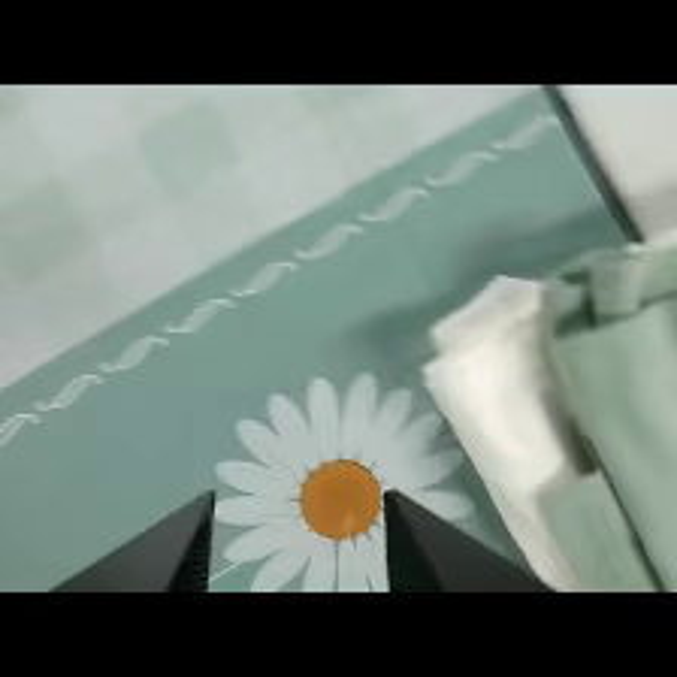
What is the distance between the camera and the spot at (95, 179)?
The z-distance from the camera to the spot at (95, 179) is 36.4 cm.

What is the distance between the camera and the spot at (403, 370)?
The z-distance from the camera to the spot at (403, 370) is 35.0 cm.

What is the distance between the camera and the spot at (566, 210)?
The z-distance from the camera to the spot at (566, 210) is 35.5 cm.

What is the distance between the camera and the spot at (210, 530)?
The z-distance from the camera to the spot at (210, 530) is 18.4 cm.

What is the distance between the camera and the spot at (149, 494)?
The z-distance from the camera to the spot at (149, 494) is 34.6 cm.

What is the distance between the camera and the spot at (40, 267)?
The z-distance from the camera to the spot at (40, 267) is 35.9 cm.

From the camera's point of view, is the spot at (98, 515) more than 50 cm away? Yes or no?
no

